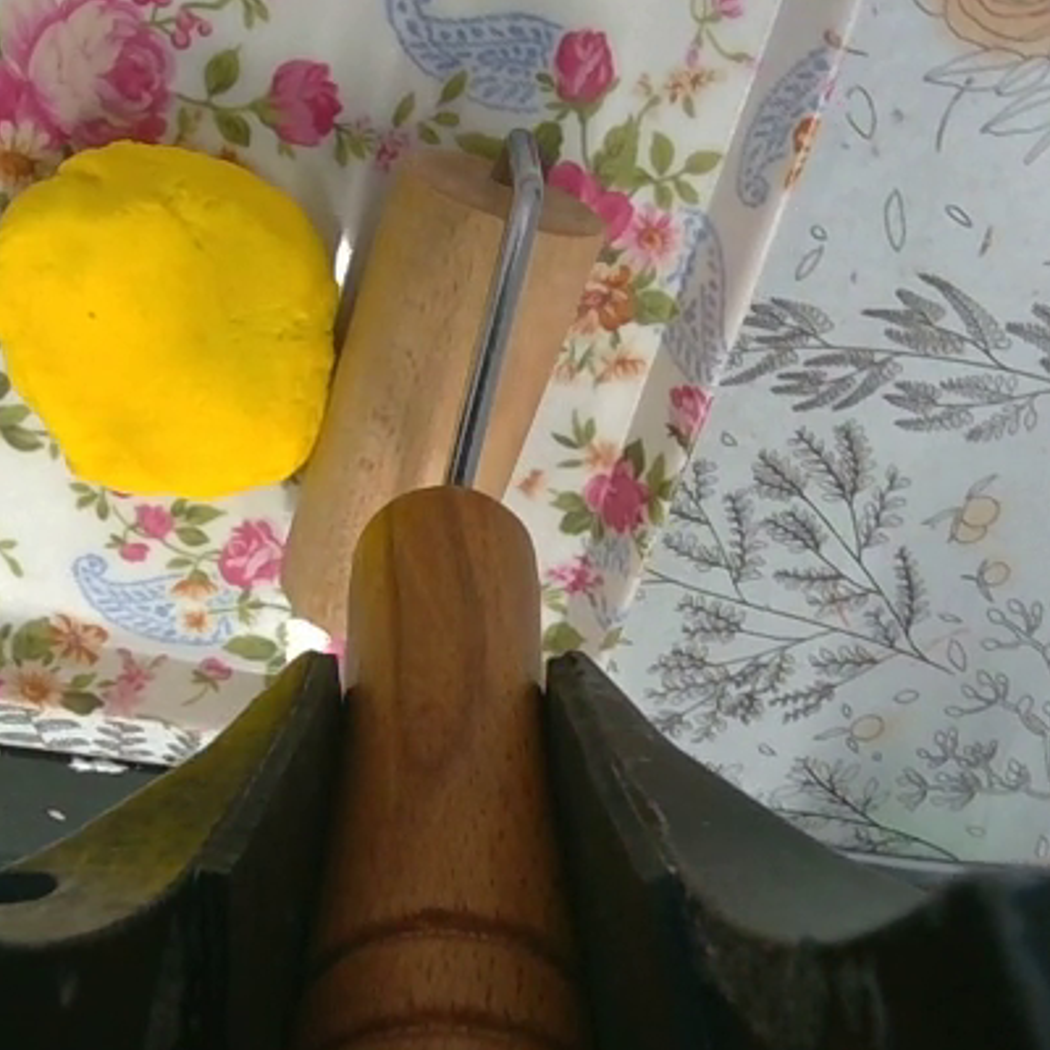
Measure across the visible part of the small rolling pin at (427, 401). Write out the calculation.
Actual span ≈ 3.8 cm
Edge pixels: (337, 367), (526, 438)
Span in the image = √((526 - 337)² + (438 - 367)²) = 202 px
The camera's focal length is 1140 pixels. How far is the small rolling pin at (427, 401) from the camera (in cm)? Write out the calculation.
Distance = focal length × actual span / span in the image = 1140 × 3.8 / 202 = 21.4 cm
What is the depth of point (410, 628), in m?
0.14
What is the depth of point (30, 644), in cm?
27.8
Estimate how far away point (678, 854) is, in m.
0.08
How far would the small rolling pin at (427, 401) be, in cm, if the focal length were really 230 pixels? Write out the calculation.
Distance = focal length × actual span / span in the image = 230 × 3.8 / 202 = 4.3 cm
